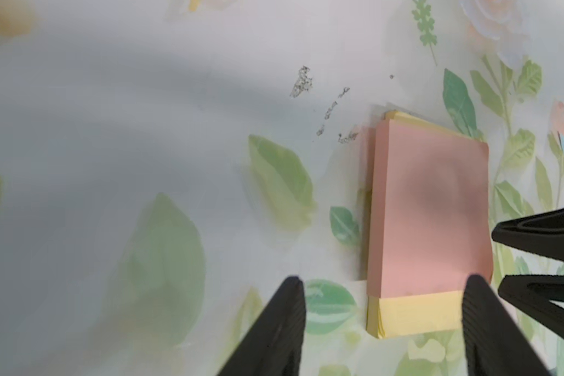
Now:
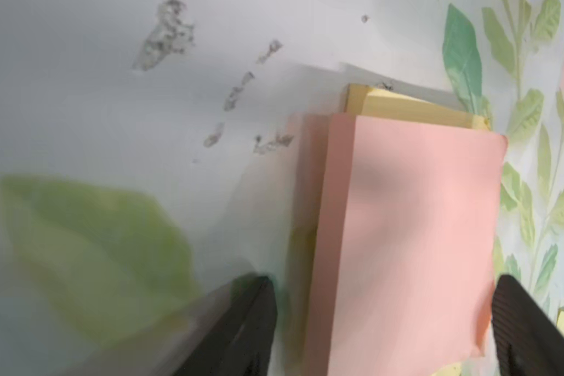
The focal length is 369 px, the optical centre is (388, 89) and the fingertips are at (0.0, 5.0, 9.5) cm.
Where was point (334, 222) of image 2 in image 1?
[381, 180]
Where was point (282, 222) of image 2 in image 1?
[353, 182]
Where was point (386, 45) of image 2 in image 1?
[405, 91]
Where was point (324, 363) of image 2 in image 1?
[380, 263]
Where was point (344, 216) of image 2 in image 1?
[386, 175]
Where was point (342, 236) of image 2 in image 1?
[386, 187]
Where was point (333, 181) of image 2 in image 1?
[379, 158]
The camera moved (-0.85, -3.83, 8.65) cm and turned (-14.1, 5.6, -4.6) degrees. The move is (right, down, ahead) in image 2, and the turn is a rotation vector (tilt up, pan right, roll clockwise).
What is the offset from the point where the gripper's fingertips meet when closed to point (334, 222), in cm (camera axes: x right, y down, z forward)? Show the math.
Same point in image 1: (381, 180)
Lens distortion: small
Corrected for the turn = (381, 180) rotated by (14.1, -5.6, 4.6) degrees = (342, 85)
Parallax in y = 85 - 222 = -137 px
Pixels from centre = 85 - 89 = -4 px
Depth = (focal length * move down - pixels from centre * move ahead) / parallax = (369 * (-3.83) - (-4) * 8.65) / (-137) = (-1413.27 - (-34.6)) / (-137) = -1378.67 / (-137) = 10.1 cm
Right of the camera ~ -1.5 cm
Down from the camera ~ 3.4 cm
Offset = (right, down, depth) - fingertips = (-1.5, 3.4, 10.1) - (0.0, 5.0, 9.5) = (-1.5, -1.6, 0.6) cm
Would the fingertips close on that exact spot? maybe
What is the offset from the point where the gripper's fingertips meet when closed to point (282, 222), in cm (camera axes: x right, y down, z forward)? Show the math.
Same point in image 1: (353, 182)
Lens distortion: small
Corrected for the turn = (353, 182) rotated by (14.1, -5.6, 4.6) degrees = (314, 86)
Parallax in y = 86 - 222 = -136 px
Pixels from centre = 86 - 89 = -3 px
Depth = (focal length * move down - pixels from centre * move ahead) / parallax = (369 * (-3.83) - (-3) * 8.65) / (-136) = (-1413.27 - (-25.95)) / (-136) = -1387.32 / (-136) = 10.2 cm
Right of the camera ~ -2.9 cm
Down from the camera ~ 3.4 cm
Offset = (right, down, depth) - fingertips = (-2.9, 3.4, 10.2) - (0.0, 5.0, 9.5) = (-2.9, -1.6, 0.7) cm
Would the fingertips close on that exact spot? maybe
